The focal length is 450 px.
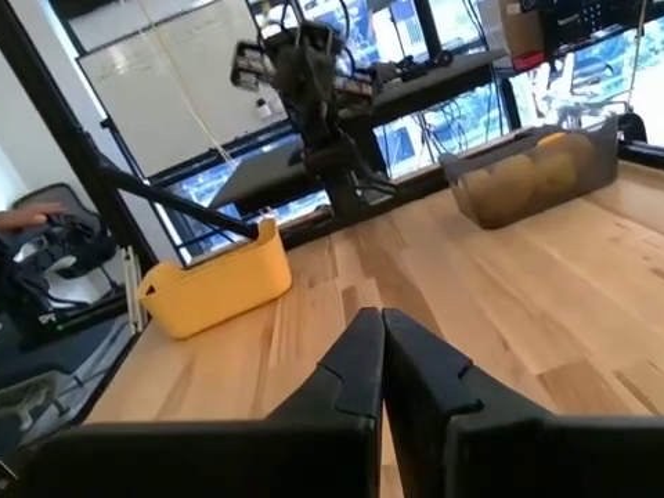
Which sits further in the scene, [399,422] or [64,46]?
[64,46]

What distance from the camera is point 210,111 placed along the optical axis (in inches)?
125.60

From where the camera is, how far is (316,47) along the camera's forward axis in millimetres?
590

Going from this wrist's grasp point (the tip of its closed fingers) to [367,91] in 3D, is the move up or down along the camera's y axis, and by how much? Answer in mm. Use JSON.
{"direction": "up", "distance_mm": 219}

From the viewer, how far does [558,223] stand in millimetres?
500

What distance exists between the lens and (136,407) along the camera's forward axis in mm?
495

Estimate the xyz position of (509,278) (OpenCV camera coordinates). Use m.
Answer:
(0.177, 0.030, 0.440)

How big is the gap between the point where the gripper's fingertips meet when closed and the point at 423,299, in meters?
0.37

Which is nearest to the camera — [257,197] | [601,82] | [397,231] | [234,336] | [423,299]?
[423,299]

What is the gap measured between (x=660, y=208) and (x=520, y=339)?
235mm

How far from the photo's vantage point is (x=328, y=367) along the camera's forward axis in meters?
0.07

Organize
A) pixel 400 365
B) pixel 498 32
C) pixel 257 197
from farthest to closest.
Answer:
pixel 498 32, pixel 257 197, pixel 400 365

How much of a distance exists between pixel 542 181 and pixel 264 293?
374 mm

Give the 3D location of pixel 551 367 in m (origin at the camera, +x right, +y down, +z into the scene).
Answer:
(0.158, 0.085, 0.318)

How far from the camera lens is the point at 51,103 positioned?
0.67m

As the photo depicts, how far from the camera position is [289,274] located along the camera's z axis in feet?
2.04

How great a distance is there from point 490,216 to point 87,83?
3354mm

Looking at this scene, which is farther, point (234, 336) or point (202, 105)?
point (202, 105)

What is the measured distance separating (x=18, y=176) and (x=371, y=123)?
3.27 meters

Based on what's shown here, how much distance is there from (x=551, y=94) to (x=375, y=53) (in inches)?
49.70

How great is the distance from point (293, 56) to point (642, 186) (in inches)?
16.69

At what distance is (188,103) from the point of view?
316.2cm

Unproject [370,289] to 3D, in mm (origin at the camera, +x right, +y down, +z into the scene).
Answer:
(46, 48, 533)

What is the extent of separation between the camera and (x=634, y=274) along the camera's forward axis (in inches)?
14.61

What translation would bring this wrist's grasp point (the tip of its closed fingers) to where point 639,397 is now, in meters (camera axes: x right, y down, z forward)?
(0.175, 0.072, 0.159)

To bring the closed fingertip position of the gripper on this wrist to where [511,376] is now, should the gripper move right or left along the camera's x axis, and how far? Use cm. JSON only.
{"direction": "right", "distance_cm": 11.8}

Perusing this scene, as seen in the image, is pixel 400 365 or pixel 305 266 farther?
pixel 305 266
